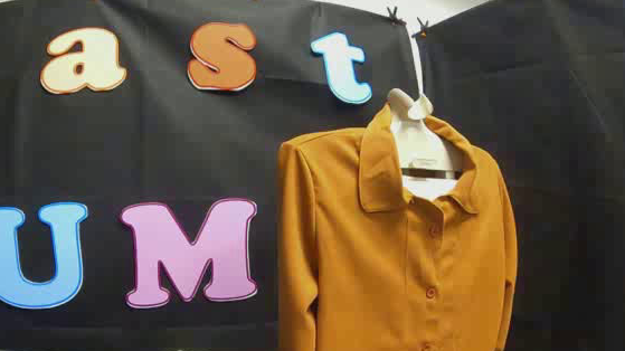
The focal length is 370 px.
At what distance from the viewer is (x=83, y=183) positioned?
2.609 ft

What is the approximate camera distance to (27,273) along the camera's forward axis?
2.248 feet

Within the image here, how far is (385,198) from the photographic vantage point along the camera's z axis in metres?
0.50

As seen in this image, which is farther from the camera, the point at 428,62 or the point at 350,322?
the point at 428,62

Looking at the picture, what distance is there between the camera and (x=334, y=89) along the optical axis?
1186 mm

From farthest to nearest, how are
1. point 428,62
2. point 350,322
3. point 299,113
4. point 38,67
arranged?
point 428,62 > point 299,113 > point 38,67 > point 350,322

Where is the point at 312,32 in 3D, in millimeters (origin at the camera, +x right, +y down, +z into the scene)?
(38, -559, 1185)

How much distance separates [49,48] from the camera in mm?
768

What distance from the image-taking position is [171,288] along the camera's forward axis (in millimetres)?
882

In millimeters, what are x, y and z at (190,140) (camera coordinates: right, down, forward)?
(-324, -115, 953)

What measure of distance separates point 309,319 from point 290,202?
0.17 meters

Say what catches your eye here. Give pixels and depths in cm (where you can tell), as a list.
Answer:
- orange-brown button shirt [394,281]: 49.0 cm
- white hanger [413,119]

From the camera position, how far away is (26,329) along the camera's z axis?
65.7cm

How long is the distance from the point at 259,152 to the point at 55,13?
2.558 ft

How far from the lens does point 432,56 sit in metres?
1.39

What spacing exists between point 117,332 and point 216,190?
0.53m

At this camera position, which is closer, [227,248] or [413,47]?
[227,248]

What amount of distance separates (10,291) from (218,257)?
58.8 cm
